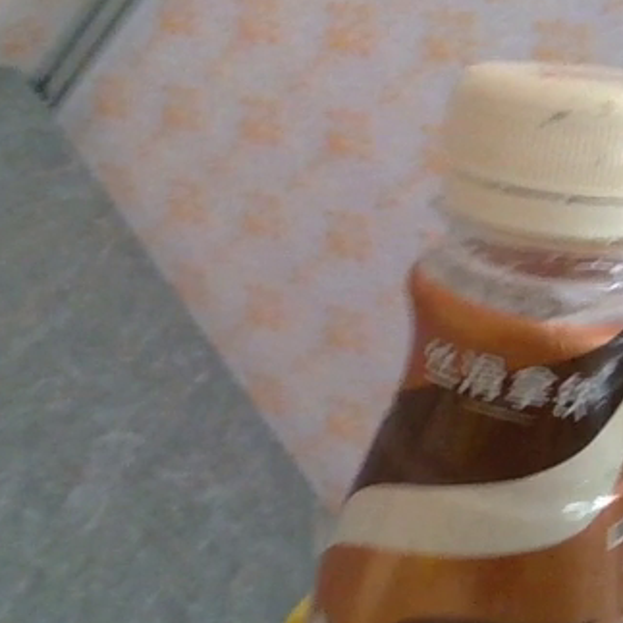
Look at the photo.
<question>Tell me how to nudge the arm so it's aiming right at the bottle at pixel (508, 498). Round it. Use a full sentence.</question>
<answer>Lining up the fingers on the bottle at pixel (508, 498) means moving them 1in to the right and 0in up.</answer>
